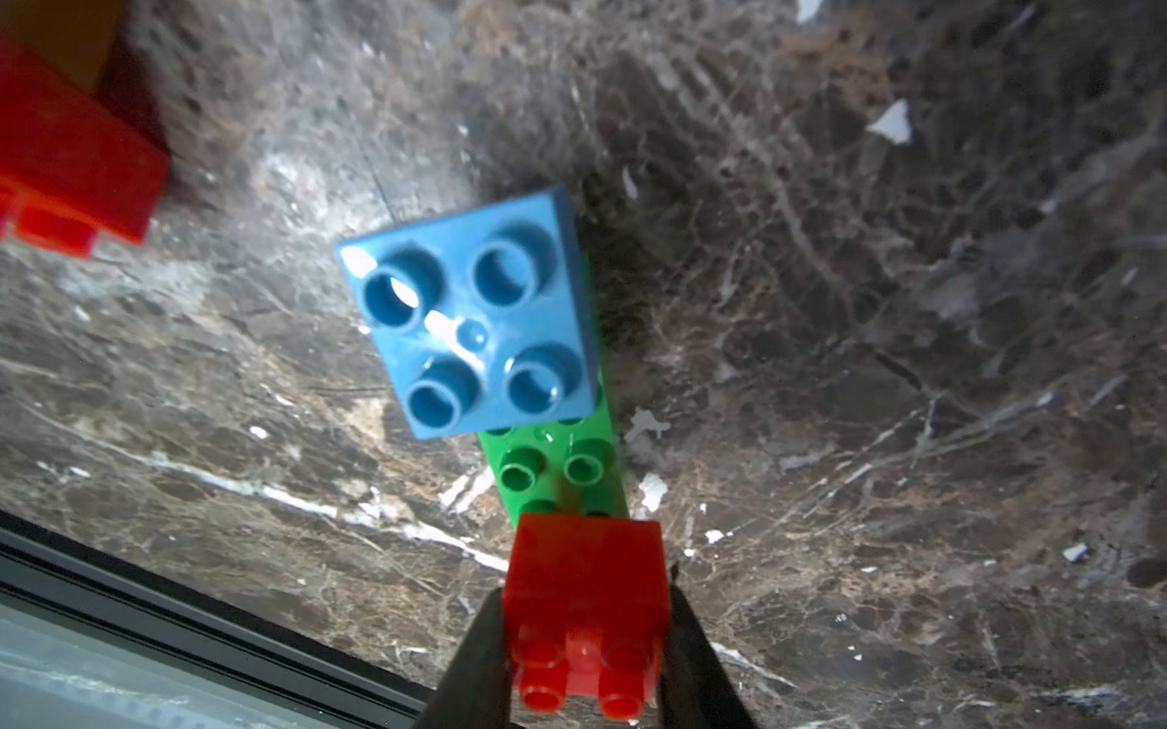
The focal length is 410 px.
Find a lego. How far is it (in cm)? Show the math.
Pixel: (585, 590)
Opposite edges: (503, 609), (668, 624)
Size in the image = √((668 − 503)² + (624 − 609)²) = 166 px
Physical size ≈ 3.2 cm
Depth = focal length × physical size ÷ size in the image = 410 × 3.2 ÷ 166 = 7.9 cm
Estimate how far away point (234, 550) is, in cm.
15.3
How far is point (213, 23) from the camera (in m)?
0.076
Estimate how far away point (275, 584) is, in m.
0.162
